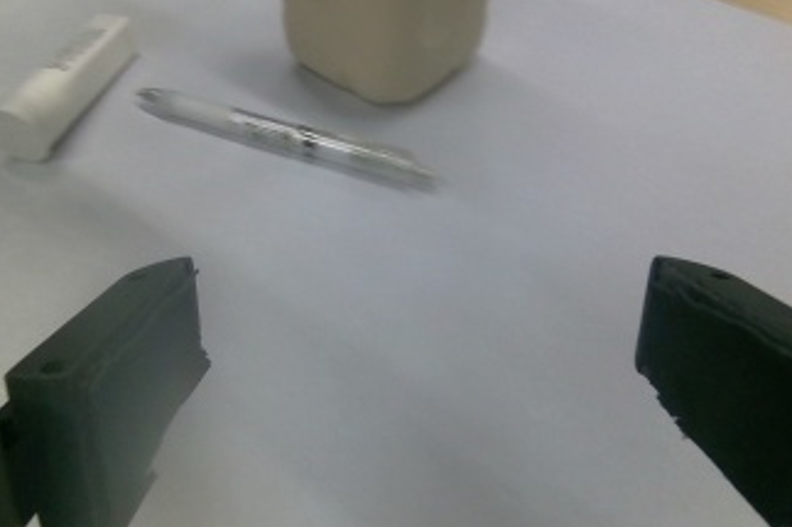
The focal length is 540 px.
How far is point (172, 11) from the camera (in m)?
0.307
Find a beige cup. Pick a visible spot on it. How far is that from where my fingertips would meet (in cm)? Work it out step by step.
Where the fingertips would meet: pixel (414, 277), depth ≈ 11.2 cm
Beige cup: pixel (386, 8), depth ≈ 20.6 cm
Ahead = object depth − fingertip depth = 20.6 − 11.2 = 9.4 cm
Right of the fingertips ≈ -0.3 cm
Down from the fingertips ≈ -9.9 cm
Distance = √(ahead² + right² + down²) = √(9.4² + (-0.3)² + (-9.9)²) = 13.7 cm
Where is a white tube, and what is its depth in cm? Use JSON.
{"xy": [28, 123], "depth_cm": 21.3}
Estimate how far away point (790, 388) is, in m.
0.066
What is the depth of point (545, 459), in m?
0.154
